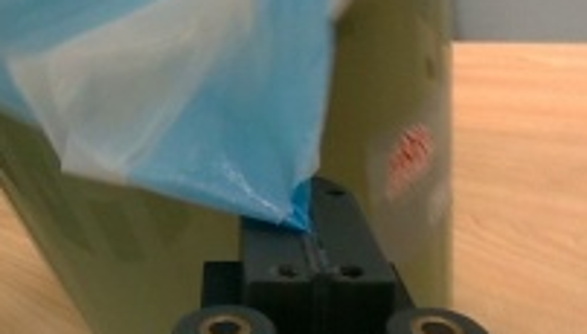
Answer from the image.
(1) Camera-to-bin at (379, 62) range?
Solution: Roughly 7.5 inches.
(2) I need to know if the surface at (216, 274) is closer than 9.2 inches to the camera.
Solution: Yep.
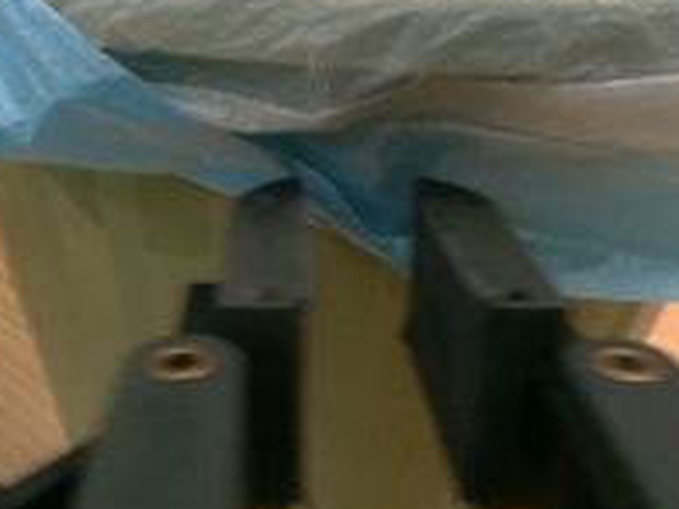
(3) Camera-to-surface at (677, 57) range?
Solution: Roughly 3.6 inches.
(4) I need to know if the blue hem at (427, 178) is closer than 3 inches to the camera.
Solution: Nope.
